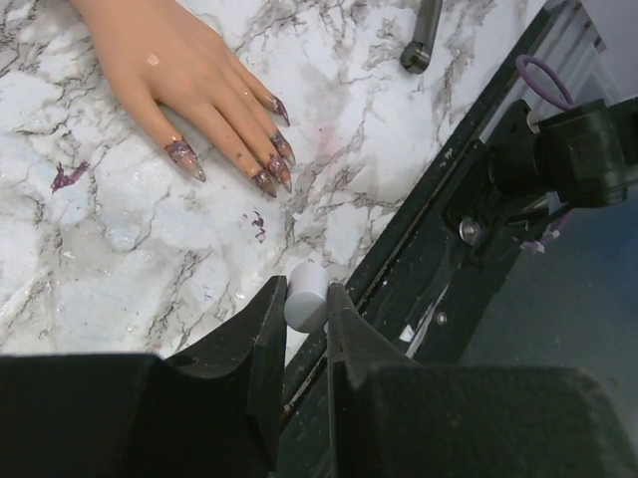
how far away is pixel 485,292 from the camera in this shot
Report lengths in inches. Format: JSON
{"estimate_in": 17}
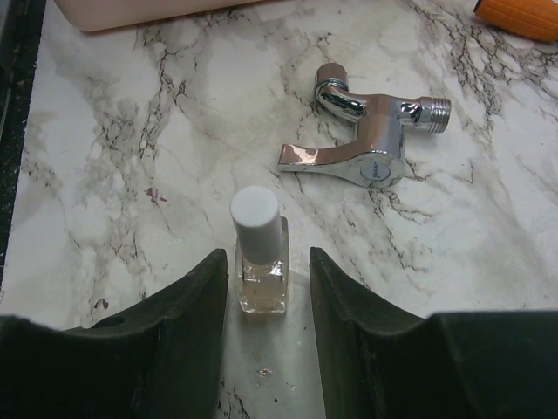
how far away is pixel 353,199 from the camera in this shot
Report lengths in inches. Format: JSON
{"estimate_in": 7}
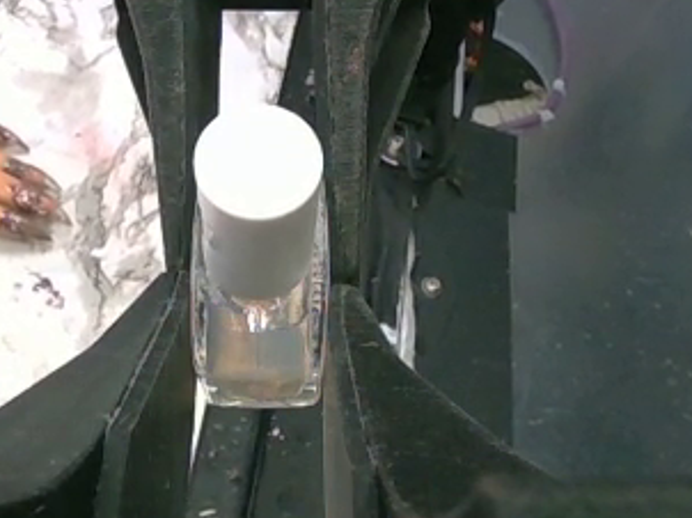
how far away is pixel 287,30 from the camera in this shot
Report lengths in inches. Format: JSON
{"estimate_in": 24}
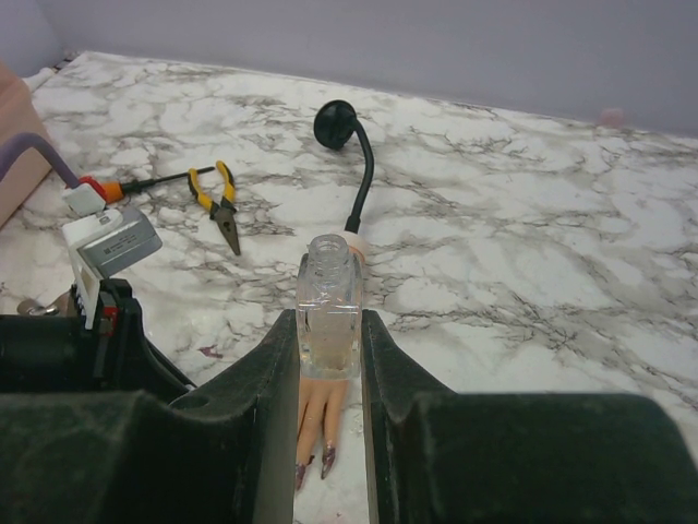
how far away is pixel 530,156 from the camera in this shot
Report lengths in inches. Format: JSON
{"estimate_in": 24}
